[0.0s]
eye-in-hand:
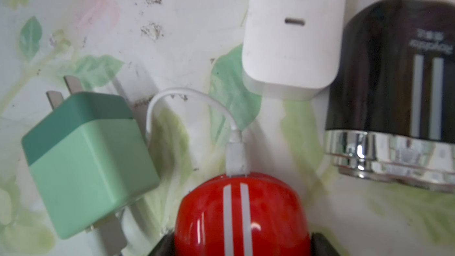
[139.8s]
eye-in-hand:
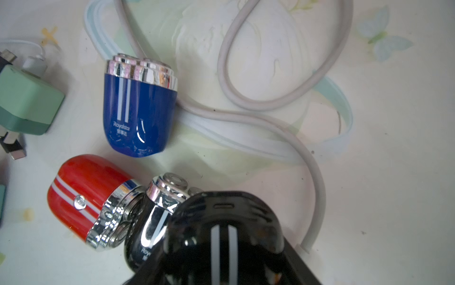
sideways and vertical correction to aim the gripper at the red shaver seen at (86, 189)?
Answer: Left by 4.2 inches, up by 0.3 inches
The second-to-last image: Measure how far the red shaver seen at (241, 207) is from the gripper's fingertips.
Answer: Roughly 1.1 inches
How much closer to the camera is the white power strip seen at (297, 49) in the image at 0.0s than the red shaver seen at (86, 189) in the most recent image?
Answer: 1.2 inches
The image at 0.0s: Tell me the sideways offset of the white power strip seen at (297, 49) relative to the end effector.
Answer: Right by 0.9 inches
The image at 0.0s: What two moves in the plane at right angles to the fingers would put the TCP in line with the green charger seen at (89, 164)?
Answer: Left by 2.5 inches, up by 1.2 inches
